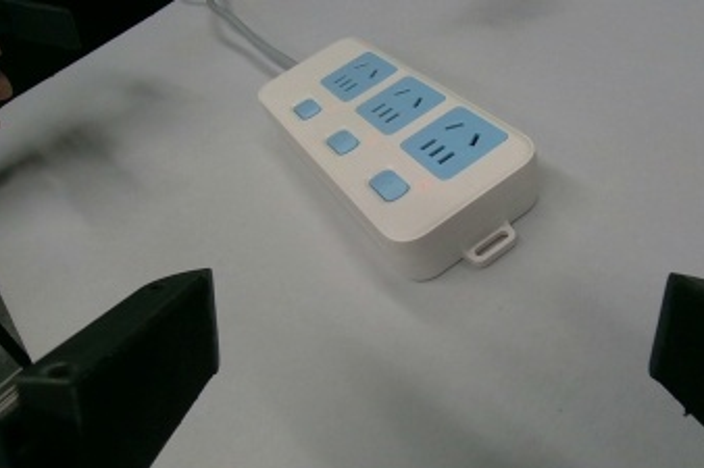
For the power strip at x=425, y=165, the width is 7.1cm.
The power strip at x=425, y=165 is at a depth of 18.5cm.
